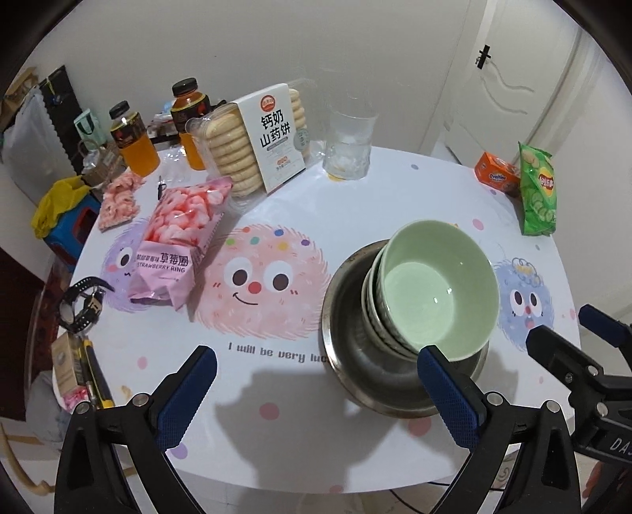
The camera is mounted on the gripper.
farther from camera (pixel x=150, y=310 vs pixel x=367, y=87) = pixel x=367, y=87
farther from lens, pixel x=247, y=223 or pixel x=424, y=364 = pixel x=247, y=223
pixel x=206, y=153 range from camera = 246 mm
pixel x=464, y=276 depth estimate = 206 mm
